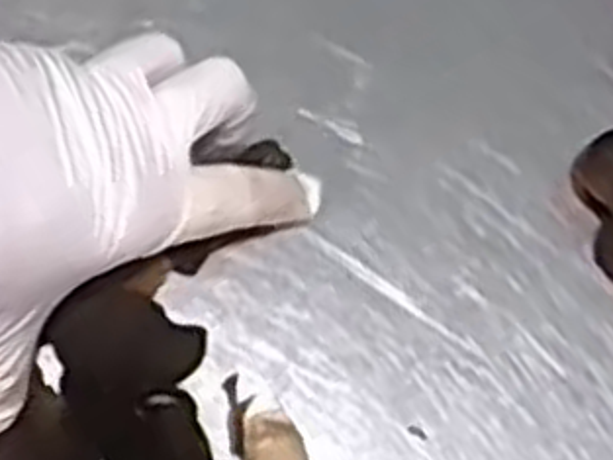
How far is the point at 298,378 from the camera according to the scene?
423 mm

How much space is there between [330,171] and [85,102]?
0.368ft

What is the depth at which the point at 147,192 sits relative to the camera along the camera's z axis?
14.17 inches

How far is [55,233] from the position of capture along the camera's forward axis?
329mm

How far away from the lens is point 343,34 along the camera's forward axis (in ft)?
1.51

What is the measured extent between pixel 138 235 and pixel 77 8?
0.12 m

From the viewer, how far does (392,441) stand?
1.386 feet

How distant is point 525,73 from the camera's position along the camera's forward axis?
0.47m

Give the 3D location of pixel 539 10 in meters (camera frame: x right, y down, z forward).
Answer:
(0.079, -0.075, 0.474)

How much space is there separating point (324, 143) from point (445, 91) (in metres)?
0.05

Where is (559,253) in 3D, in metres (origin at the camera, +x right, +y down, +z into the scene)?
(0.079, 0.007, 0.448)

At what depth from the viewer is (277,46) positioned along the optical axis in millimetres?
455

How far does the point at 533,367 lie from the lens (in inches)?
17.14

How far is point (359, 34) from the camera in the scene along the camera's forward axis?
46.1cm

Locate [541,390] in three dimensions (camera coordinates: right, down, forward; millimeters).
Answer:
(70, 48, 433)
